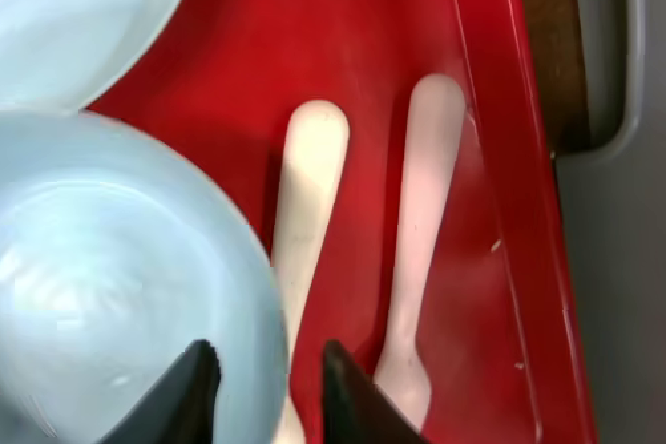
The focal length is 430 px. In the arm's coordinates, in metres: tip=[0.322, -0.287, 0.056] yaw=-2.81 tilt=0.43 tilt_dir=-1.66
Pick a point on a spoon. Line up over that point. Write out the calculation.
Spoon: pixel (309, 197)
Spot straight below the gripper: (248, 318)
Gap right in the image ≈ 0.025 m
Gap up in the image ≈ 0.035 m
Image right, in the arm's axes = (cos(yaw), sin(yaw)) = (cos(-2.81), sin(-2.81)) = (-0.946, -0.326)
Image up, in the arm's axes = (-sin(yaw), cos(yaw)) = (0.326, -0.946)
Move = gap right × image right + gap up × image up = 0.025 × (-0.946, -0.326) + 0.035 × (0.326, -0.946) = (-0.012, -0.041) m
Goal = tip + move = (0.322, -0.287) + (-0.012, -0.041) = (0.310, -0.328) m
Length of the move = √((-0.012)² + (-0.041)²) = 0.043 m
Lined up already (within 0.02 m)? 0.043 ≥ 0.02, so no
